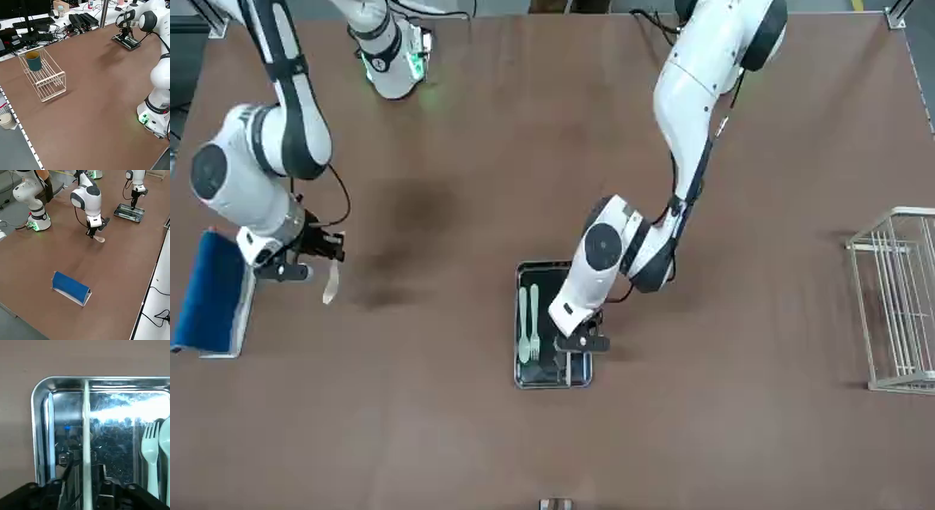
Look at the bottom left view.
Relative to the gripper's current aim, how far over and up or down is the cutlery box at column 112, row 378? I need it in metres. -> right 0.031 m, up 0.107 m
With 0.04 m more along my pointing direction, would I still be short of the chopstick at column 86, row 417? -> no
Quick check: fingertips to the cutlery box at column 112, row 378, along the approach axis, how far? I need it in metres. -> approx. 0.027 m
